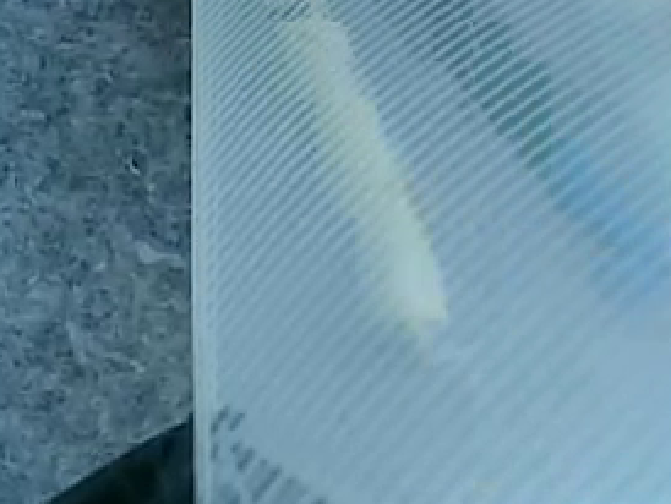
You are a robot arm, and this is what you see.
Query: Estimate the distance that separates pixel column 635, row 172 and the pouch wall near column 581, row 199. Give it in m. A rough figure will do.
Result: approximately 0.01 meters
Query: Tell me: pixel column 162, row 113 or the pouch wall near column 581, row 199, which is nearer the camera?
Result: the pouch wall near column 581, row 199
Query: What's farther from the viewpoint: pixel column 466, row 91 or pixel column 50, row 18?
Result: pixel column 50, row 18
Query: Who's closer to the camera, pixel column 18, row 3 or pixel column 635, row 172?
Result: pixel column 635, row 172
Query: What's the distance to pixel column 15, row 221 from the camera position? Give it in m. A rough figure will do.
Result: approximately 0.27 meters
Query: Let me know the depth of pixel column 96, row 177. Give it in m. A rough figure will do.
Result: approximately 0.27 meters
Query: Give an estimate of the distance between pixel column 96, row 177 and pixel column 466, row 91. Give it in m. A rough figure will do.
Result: approximately 0.10 meters
